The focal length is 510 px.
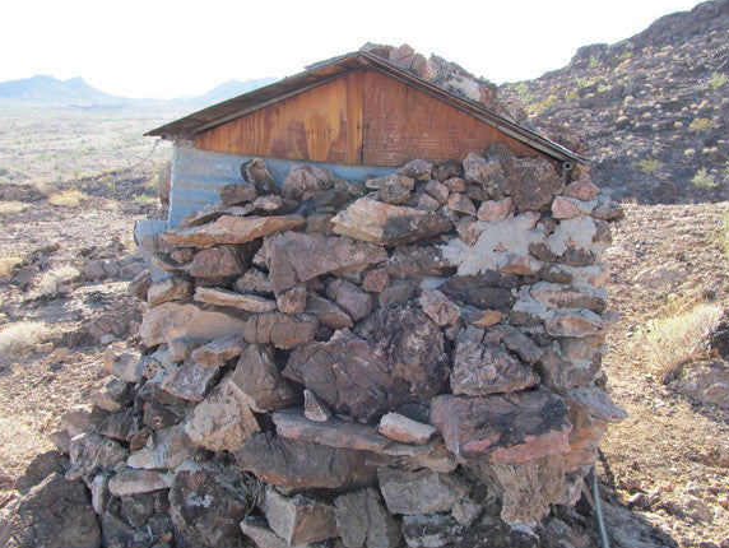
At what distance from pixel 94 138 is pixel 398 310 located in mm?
50149

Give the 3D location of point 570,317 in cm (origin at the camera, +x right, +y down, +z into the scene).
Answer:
(143, 31, 348)

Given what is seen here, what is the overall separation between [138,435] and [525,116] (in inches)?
164

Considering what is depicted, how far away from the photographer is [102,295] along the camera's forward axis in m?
8.91

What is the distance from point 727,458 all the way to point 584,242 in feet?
9.73

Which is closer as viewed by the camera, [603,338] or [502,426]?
[502,426]

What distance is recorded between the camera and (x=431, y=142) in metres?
3.95

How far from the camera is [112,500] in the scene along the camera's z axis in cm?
370

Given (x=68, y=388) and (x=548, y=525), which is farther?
(x=68, y=388)

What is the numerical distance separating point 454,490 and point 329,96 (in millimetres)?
3026

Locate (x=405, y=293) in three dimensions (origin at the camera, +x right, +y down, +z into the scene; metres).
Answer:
(0.30, 0.14, 3.64)

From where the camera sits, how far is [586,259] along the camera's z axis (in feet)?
11.8

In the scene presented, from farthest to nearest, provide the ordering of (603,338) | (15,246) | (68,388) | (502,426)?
1. (15,246)
2. (68,388)
3. (603,338)
4. (502,426)

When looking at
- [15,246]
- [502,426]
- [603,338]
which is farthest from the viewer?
[15,246]

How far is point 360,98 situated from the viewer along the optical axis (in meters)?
4.00

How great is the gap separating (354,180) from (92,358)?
4.95 metres

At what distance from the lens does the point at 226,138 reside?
13.4 feet

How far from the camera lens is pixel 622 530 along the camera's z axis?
381 centimetres

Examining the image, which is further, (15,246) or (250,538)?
(15,246)

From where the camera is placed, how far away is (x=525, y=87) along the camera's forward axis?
88.8 ft

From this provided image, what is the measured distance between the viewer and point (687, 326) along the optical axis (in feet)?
20.4

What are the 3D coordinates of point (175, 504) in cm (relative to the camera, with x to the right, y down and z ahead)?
(-133, 161, 353)

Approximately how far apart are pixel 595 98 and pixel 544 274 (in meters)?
19.6
